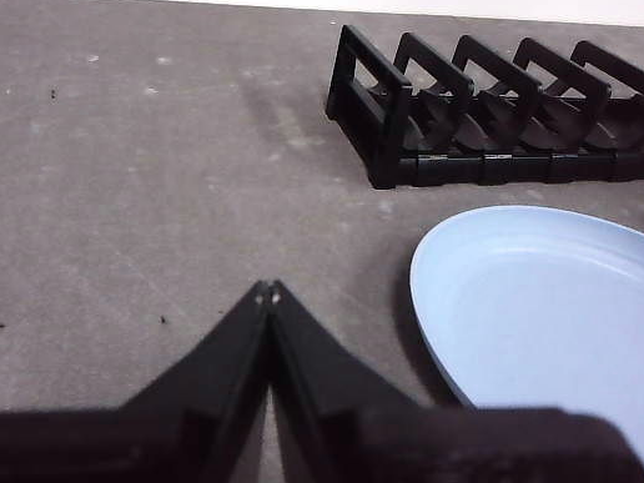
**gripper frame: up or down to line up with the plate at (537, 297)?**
Shift down.

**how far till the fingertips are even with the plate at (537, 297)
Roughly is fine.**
Approximately 15 cm.

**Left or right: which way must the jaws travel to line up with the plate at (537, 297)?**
The answer is right.

